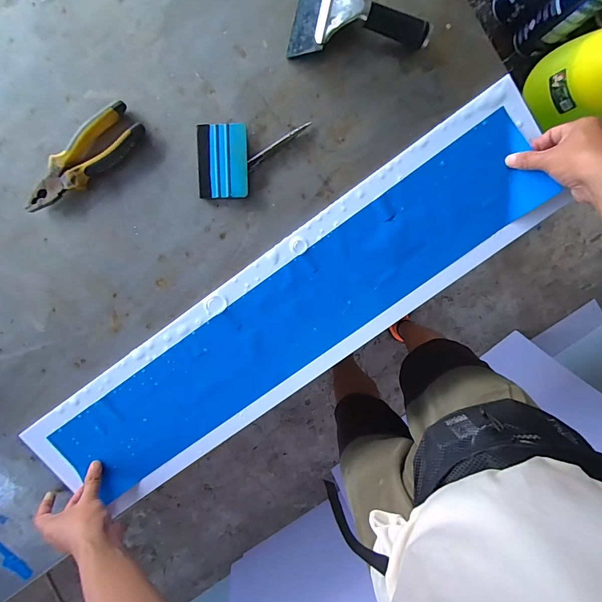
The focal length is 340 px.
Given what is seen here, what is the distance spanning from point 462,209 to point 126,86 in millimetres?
505

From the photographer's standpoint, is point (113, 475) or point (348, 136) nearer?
point (348, 136)

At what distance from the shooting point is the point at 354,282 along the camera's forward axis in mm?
518

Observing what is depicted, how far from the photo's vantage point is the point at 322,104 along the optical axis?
478mm

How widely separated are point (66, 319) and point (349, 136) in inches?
19.64

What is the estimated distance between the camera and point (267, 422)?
1.347 m

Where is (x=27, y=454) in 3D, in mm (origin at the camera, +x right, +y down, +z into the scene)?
(-429, 241, 541)

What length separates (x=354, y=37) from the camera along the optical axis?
460 mm

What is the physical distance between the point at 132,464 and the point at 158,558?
1.231m

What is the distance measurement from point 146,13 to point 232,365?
0.497 metres

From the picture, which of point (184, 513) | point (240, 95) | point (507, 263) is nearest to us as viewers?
point (240, 95)

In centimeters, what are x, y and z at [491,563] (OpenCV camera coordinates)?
(15.1, 20.8, 27.2)

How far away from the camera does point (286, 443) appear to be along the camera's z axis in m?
1.367

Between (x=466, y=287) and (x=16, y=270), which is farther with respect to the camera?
(x=466, y=287)

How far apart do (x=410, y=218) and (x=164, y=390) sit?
0.460m

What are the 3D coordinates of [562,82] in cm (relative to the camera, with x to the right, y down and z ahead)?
(40.5, -33.9, 53.3)

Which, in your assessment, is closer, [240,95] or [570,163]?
[570,163]

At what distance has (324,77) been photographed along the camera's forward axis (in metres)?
0.471

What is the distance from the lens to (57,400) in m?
0.550

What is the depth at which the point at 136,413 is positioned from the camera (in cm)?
54.0

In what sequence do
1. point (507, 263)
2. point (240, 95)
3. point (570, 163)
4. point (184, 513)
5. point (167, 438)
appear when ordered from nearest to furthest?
1. point (570, 163)
2. point (240, 95)
3. point (167, 438)
4. point (507, 263)
5. point (184, 513)

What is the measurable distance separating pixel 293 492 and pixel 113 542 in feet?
3.483

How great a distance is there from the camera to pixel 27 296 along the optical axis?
516mm
